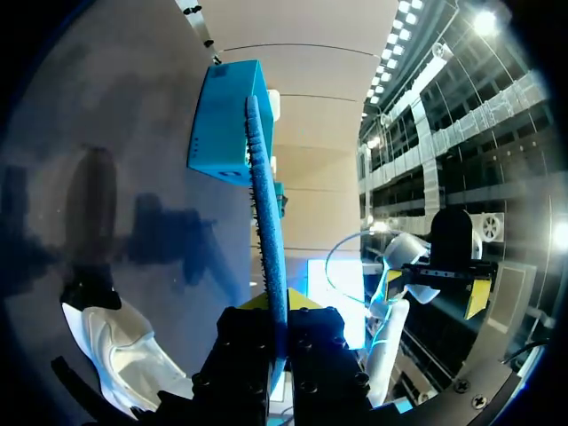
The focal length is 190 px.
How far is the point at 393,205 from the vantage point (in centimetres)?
527.4

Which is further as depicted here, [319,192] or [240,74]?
[319,192]

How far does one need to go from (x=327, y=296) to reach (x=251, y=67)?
2.01 m

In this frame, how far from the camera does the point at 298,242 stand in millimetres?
2419

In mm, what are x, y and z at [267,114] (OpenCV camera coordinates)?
(-59, -411, 672)

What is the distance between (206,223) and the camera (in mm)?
501

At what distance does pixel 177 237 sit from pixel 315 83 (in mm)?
2258

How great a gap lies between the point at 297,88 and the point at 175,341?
2485 mm

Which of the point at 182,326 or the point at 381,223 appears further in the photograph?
the point at 381,223

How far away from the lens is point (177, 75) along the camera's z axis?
0.26m

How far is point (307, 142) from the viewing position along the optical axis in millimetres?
2644

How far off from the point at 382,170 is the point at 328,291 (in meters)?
5.57

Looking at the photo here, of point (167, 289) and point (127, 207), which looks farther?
point (167, 289)

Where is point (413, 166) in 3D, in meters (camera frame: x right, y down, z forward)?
(3.689, -1.440, 4.223)

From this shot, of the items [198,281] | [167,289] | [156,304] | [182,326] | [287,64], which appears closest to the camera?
[156,304]

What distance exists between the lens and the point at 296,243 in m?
2.42

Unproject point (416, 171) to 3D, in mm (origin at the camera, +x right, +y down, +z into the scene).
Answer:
(3823, -1301, 4235)

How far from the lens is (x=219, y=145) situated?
0.36m

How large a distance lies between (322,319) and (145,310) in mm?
331

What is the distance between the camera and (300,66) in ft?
5.05

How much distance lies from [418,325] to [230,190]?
5.83 metres

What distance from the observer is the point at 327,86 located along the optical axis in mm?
1814

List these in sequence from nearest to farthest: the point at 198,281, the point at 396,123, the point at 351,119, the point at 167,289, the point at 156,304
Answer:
the point at 156,304 → the point at 167,289 → the point at 198,281 → the point at 351,119 → the point at 396,123
